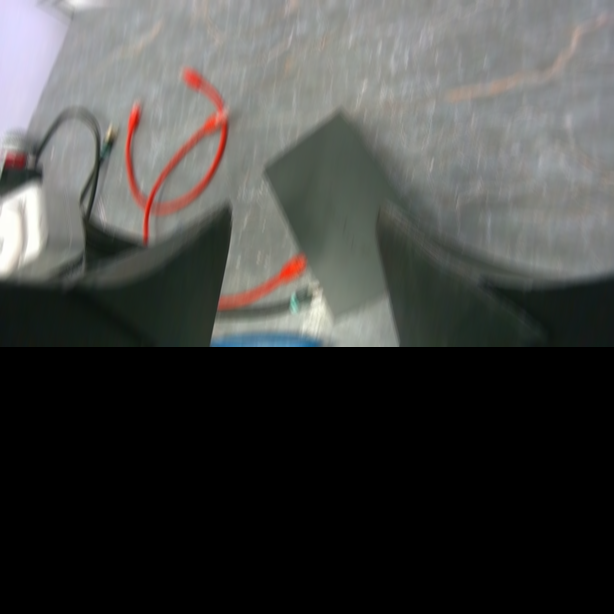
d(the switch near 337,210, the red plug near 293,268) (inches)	2.7
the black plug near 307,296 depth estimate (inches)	10.7
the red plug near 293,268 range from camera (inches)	11.3
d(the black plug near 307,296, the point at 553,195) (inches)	8.1
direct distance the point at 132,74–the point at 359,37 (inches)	15.6
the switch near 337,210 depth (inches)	10.7
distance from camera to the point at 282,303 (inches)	11.8
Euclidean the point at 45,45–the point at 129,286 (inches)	36.3
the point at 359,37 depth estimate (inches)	13.2
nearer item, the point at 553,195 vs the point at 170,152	point at 553,195
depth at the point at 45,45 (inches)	28.2
